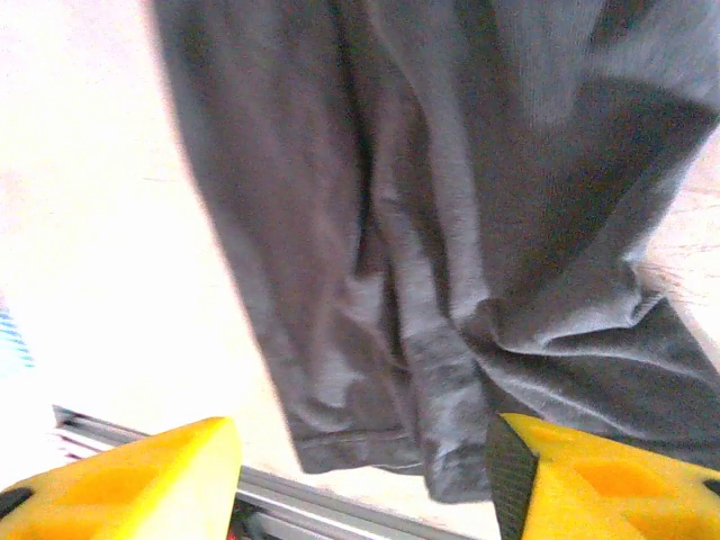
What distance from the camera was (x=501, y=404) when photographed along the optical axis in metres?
0.185

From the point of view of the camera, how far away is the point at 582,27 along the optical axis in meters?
0.128

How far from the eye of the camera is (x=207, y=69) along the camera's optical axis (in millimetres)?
209

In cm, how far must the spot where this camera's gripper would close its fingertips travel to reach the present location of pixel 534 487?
3.6

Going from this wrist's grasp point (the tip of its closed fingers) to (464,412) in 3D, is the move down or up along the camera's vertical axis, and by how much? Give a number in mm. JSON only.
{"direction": "down", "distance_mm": 25}

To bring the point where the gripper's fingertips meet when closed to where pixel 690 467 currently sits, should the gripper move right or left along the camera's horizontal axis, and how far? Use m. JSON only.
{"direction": "right", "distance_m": 0.049}

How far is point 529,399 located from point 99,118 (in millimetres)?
294

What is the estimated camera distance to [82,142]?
30.0cm

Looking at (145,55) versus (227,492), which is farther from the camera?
(145,55)

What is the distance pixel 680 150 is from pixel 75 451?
72.0 centimetres

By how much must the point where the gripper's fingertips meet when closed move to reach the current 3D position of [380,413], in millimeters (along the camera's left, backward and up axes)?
(-12, -137, -39)

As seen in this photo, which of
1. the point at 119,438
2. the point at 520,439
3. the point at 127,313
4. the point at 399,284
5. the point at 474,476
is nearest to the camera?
the point at 520,439

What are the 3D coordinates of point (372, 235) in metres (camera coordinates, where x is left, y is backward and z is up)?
(-0.007, -0.181, 0.015)

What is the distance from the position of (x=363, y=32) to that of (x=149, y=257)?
0.730 feet

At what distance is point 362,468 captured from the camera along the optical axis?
262 mm

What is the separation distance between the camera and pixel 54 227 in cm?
37.3

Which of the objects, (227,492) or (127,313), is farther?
(127,313)

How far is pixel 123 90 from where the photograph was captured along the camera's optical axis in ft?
0.841

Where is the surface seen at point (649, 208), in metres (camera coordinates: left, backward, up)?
(-0.085, -0.127, 0.018)

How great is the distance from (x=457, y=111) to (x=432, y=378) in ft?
0.342

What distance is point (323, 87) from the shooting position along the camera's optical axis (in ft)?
0.580

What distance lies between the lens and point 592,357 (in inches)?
6.11

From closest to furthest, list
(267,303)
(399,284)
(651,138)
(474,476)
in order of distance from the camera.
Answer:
(651,138) < (399,284) < (474,476) < (267,303)

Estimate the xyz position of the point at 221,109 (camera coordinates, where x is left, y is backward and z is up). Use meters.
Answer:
(0.065, -0.213, 0.079)

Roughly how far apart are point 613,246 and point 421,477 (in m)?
0.164

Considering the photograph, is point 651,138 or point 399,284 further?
point 399,284

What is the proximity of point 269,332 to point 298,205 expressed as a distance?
8.6 cm
